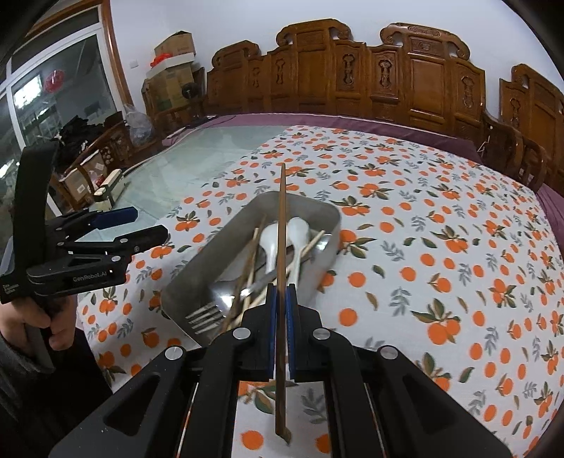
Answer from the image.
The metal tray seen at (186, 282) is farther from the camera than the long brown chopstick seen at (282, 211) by 62 mm.
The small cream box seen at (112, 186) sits 520 mm from the camera.
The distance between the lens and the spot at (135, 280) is 288 mm.
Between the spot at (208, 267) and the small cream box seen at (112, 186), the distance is 555 mm.
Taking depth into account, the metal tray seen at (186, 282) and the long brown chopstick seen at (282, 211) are 142 mm apart.
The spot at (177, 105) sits 1477 mm from the camera.
